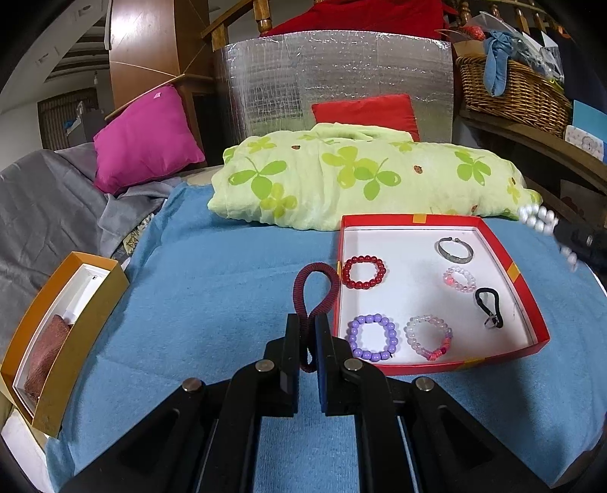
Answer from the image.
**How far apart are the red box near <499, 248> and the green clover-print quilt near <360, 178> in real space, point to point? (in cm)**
approximately 28.0 cm

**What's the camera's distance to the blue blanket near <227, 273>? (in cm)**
approximately 35.2 cm

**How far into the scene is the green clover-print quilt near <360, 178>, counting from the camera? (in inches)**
approximately 16.1 in

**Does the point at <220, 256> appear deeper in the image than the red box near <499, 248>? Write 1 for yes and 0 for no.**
1

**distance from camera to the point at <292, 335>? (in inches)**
approximately 4.0 in

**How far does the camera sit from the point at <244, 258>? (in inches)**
approximately 14.9 in

